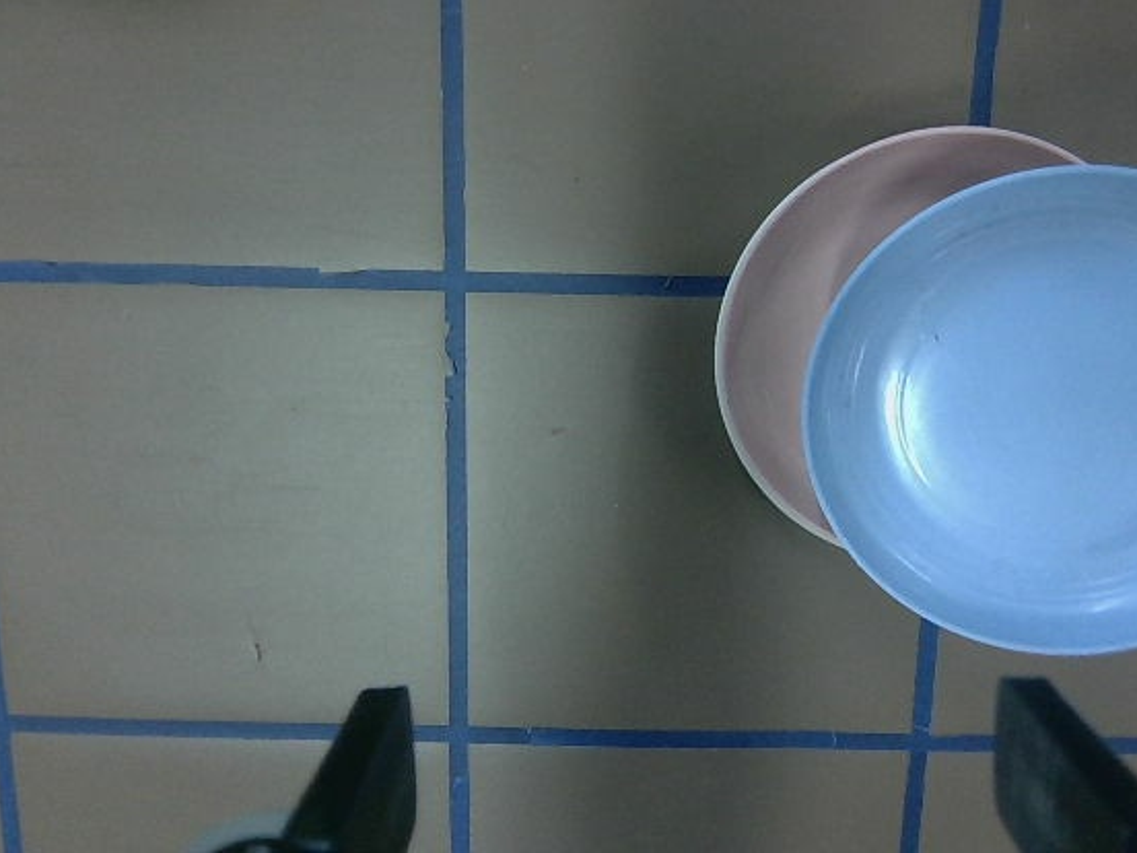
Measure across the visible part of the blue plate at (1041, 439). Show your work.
Actual size ≈ 19.8 cm
Edges: (1040, 169), (1040, 652)
Size in pixels = 652 - 169 = 483 px
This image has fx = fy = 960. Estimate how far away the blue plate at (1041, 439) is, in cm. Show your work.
Distance from the camera = focal length × actual size / size in pixels = 960 × 19.8 / 483 = 39.4 cm
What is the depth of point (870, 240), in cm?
44.0
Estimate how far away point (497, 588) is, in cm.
48.3
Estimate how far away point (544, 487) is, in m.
0.47
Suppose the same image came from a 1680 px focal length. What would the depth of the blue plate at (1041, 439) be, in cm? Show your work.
Distance from the camera = focal length × actual size / size in pixels = 1680 × 19.8 / 483 = 68.9 cm
